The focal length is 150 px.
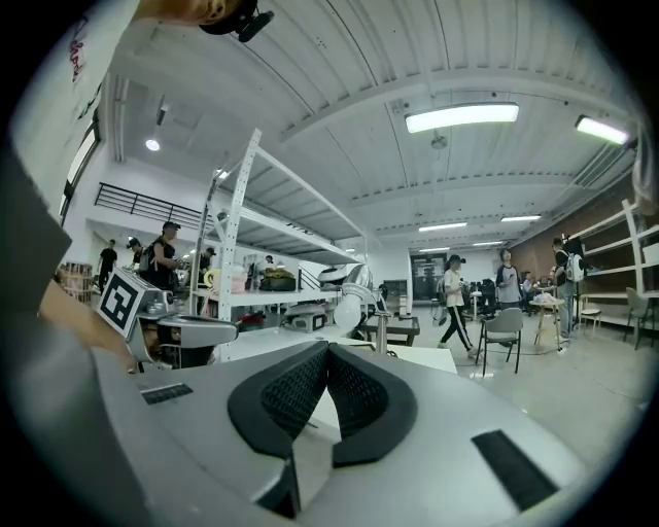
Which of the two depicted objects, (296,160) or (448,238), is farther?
(448,238)

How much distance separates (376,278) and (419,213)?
8.210ft

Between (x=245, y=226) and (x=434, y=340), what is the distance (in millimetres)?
3490

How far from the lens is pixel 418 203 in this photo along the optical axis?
3091 millimetres

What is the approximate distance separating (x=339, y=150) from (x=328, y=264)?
1639 mm

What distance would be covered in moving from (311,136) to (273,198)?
1.106 m

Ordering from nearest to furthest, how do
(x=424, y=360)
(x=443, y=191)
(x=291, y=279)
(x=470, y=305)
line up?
(x=424, y=360) → (x=291, y=279) → (x=443, y=191) → (x=470, y=305)

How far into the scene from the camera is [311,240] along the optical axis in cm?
116.9

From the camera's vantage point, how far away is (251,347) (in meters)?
0.856

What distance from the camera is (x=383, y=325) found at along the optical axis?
413 millimetres

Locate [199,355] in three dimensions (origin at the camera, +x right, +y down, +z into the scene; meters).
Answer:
(-0.197, 0.141, 0.172)

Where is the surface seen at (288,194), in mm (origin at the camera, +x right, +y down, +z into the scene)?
(-352, -593, 1247)

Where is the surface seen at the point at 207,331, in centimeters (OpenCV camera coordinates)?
(-15.8, 9.0, 16.0)

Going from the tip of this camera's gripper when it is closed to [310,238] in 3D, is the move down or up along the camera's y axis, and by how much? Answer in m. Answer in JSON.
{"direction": "up", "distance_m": 0.238}

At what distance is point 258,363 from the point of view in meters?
0.073

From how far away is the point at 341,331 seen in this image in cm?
146.7

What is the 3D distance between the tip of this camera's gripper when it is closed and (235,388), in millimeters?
66

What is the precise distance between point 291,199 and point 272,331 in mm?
1209

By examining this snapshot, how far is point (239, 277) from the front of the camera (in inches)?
31.27

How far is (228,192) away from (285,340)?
1.333 meters

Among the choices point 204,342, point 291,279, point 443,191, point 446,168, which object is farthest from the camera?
point 443,191

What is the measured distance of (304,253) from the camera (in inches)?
65.53

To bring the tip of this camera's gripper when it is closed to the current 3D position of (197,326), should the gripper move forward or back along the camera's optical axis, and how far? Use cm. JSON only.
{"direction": "forward", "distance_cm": 4.6}

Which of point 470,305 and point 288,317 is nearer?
point 288,317

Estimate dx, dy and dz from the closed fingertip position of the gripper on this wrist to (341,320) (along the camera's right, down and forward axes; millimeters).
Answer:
(27, 47, 152)

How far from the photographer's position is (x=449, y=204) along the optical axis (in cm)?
294.8

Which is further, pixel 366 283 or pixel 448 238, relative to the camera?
pixel 448 238
